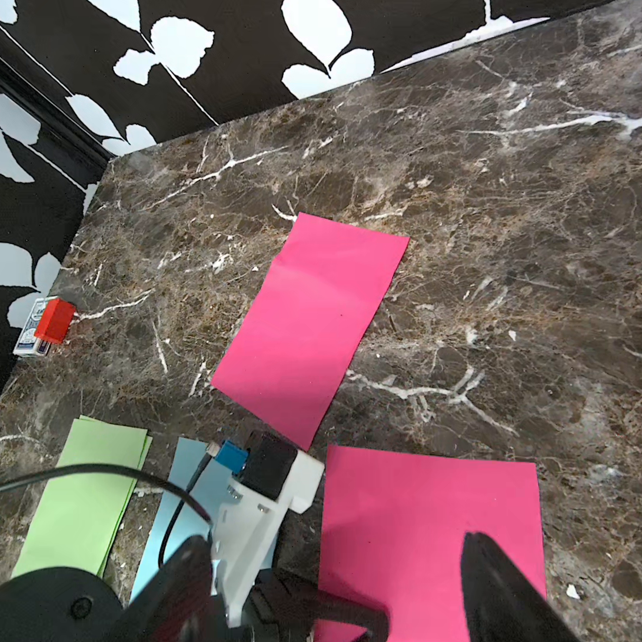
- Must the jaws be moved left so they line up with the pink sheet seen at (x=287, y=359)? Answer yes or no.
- Yes
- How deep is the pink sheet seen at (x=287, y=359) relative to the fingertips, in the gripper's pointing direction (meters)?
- 0.277 m
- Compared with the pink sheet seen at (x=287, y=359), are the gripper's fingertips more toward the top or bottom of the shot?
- Bottom
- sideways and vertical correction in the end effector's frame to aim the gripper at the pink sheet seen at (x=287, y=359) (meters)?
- Left 0.046 m, down 0.119 m
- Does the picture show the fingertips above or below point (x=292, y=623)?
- Above
